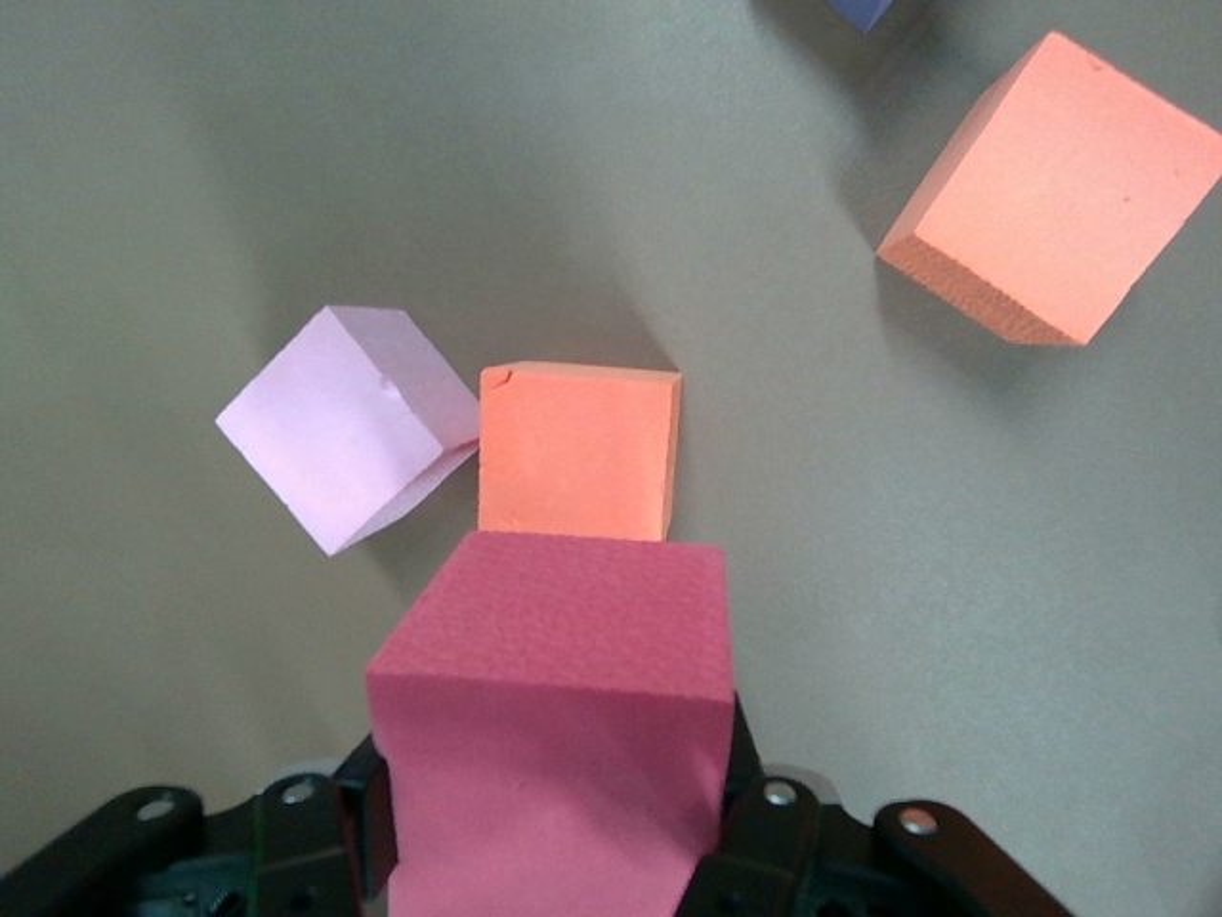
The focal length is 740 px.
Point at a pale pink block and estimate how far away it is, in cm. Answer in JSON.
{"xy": [344, 426], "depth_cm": 24.6}
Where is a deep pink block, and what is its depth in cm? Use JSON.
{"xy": [554, 736], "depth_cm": 11.7}
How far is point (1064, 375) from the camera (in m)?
0.27
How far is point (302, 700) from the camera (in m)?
0.34
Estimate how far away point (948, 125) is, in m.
0.26
